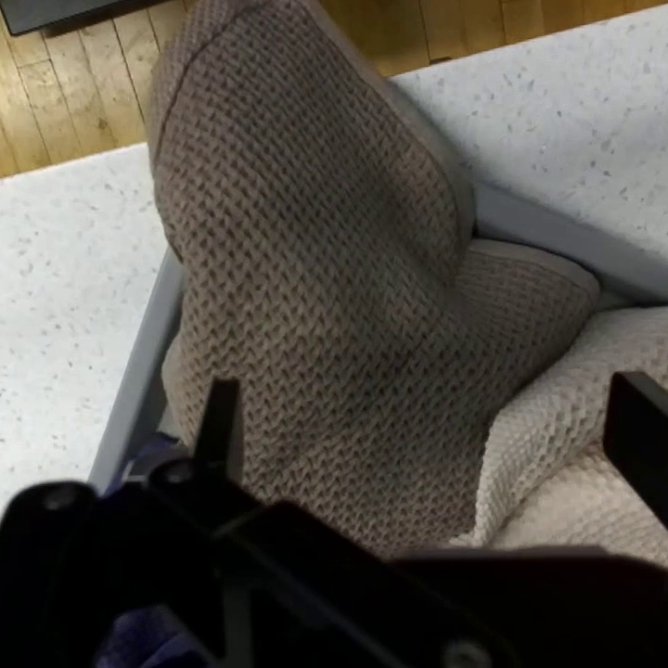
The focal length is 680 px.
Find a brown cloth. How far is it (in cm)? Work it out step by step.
Location: (384, 323)
Opposite edges: (149, 121), (482, 451)
Apparent size = sqrt((482 - 149)**2 + (451 - 121)**2) = 469 px
Actual size ~ 16.5 cm
Distance = focal length * actual size / apparent size = 680 * 16.5 / 469 = 23.9 cm
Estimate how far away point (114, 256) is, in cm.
28.7
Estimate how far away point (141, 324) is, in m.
0.28
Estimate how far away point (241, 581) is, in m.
0.09
